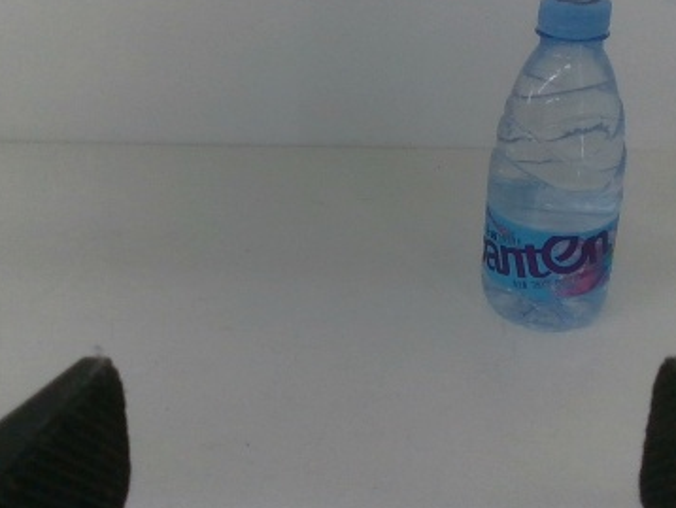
### Relative to the gripper, how far over to the left or right is the blue cap near (574, 12) in cm? Leave out the unit. Positive means right.
9.6

### In which direction and by how much should the end effector translate sideways to align with the bottle near (557, 159) in cm? Leave out the unit. Count right as positive.
9.5

### tell me up or down in the wrist image to point at the blue cap near (574, 12)
up

### how far do the fingers have to go forward to get to the bottle near (557, 159)
Answer in cm. Leave out the unit.
28.5

### How far does the arm still need to advance before the fingertips are even with the blue cap near (574, 12) in cm? Leave out the unit.
28.3

